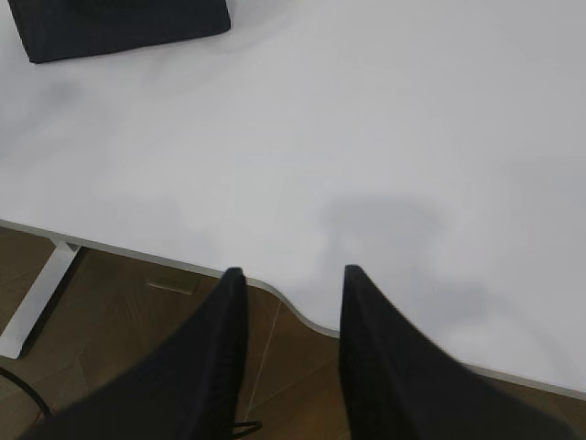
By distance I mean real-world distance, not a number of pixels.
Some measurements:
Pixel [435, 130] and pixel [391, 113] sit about 5.0 cm from each other.
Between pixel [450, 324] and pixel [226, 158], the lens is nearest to pixel [450, 324].
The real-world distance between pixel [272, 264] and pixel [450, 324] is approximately 14.8 cm.
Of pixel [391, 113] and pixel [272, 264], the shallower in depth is pixel [272, 264].
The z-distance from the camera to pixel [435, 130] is 46.4 cm.
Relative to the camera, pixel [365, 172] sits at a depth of 43.5 cm.
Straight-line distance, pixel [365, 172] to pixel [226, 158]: 13.9 cm.
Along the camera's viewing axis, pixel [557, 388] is 32.3 cm out.
